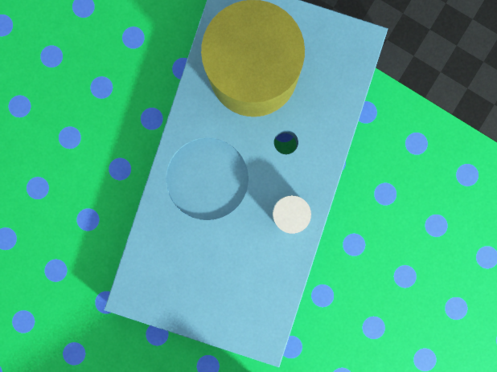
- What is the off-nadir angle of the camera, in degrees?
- 2 deg
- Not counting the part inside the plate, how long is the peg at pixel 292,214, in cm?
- 1.6 cm
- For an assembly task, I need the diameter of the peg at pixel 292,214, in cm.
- 2.1 cm
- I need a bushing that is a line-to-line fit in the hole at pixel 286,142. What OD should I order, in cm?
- 1.5 cm
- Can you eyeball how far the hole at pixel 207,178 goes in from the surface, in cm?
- 0.3 cm
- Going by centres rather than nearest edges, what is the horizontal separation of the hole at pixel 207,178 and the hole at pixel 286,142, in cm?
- 5.2 cm
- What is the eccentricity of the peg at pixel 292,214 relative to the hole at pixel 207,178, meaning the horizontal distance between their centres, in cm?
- 5.4 cm
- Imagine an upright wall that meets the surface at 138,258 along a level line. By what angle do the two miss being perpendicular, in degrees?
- 0 deg
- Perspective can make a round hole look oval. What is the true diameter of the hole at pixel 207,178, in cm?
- 4.9 cm
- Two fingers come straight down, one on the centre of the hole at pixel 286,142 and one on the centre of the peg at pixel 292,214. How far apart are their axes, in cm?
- 4.3 cm
